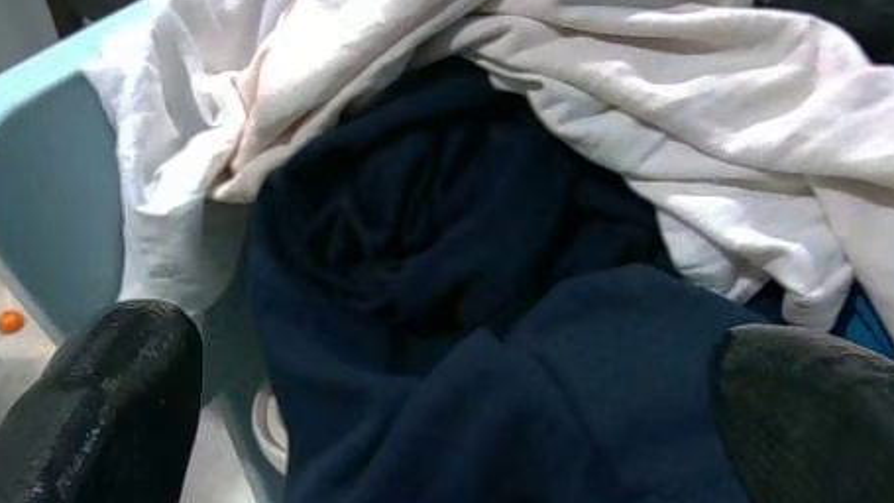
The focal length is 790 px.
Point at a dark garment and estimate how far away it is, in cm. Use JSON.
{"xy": [490, 346], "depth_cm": 20.9}
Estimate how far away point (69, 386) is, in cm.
7.4
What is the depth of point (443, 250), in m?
0.240
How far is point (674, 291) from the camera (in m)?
0.208
